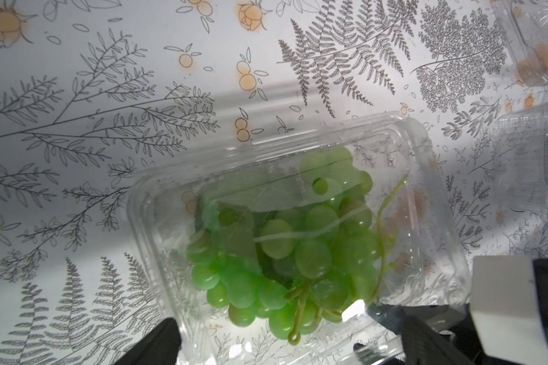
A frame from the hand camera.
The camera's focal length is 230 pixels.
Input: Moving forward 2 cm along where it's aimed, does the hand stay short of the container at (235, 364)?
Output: yes
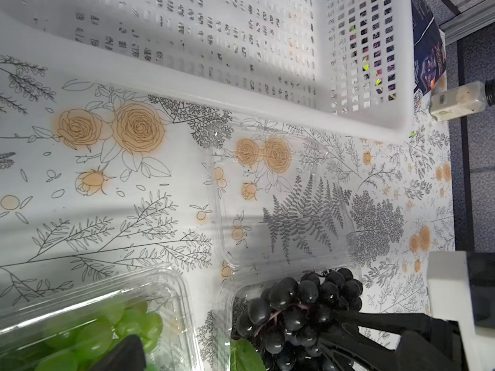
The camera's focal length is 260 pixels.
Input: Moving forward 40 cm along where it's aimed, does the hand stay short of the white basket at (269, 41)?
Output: no
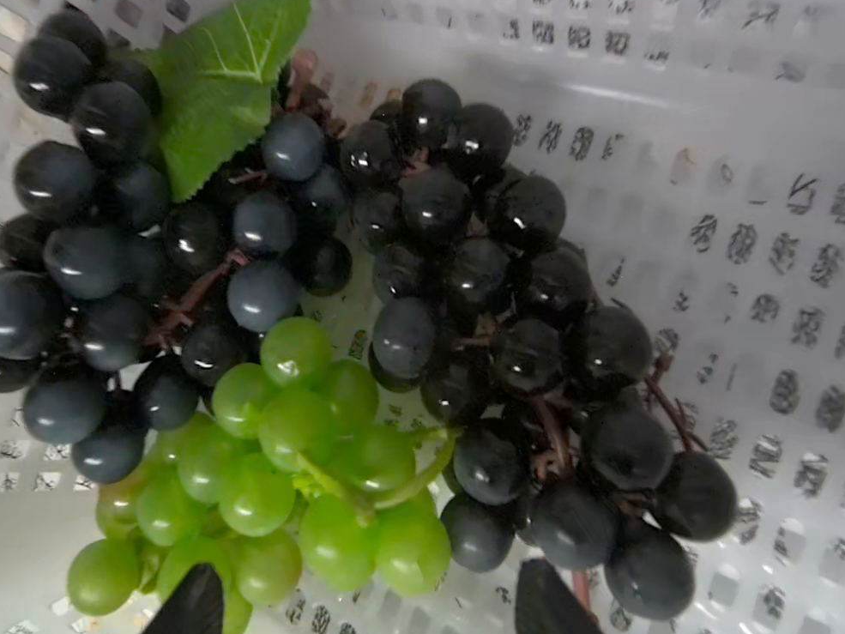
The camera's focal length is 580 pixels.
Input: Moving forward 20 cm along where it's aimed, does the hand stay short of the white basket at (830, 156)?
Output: no
